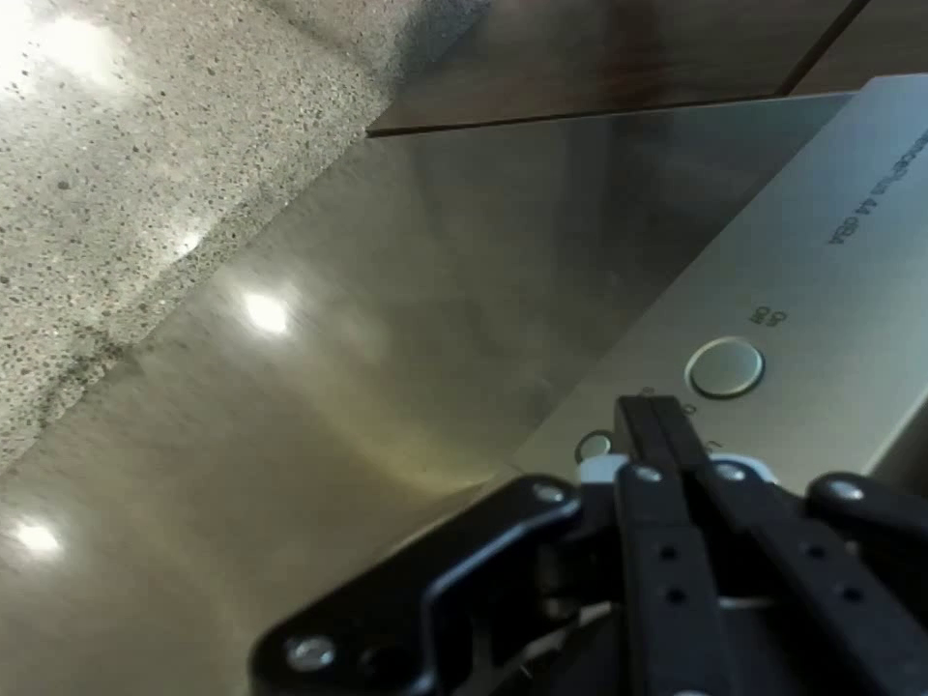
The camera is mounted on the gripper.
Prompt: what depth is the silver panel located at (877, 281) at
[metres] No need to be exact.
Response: Roughly 0.20 m from the viewpoint.

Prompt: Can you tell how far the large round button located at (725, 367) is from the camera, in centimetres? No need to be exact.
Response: Around 21 cm.

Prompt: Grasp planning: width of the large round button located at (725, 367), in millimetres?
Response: Maybe 23 mm.

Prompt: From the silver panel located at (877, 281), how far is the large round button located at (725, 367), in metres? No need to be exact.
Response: Around 0.05 m, point to point.

